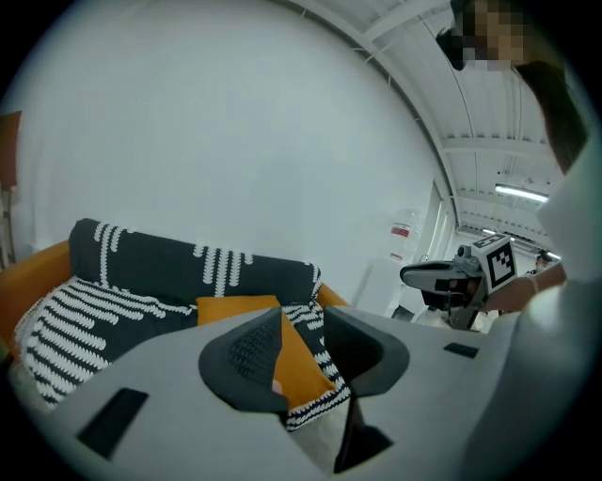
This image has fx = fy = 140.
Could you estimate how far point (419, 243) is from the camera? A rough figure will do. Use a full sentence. By my estimate, point (419, 243) is 217 centimeters from the camera.
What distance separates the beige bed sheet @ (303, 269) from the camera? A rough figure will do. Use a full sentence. The camera can't see the beige bed sheet from here.
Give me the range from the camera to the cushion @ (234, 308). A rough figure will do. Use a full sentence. The z-distance from the camera to the cushion @ (234, 308) is 53 centimeters.
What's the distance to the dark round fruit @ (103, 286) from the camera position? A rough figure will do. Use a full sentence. I don't see any dark round fruit in this image.
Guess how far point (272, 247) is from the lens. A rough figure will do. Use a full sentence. Point (272, 247) is at a depth of 85 centimeters.
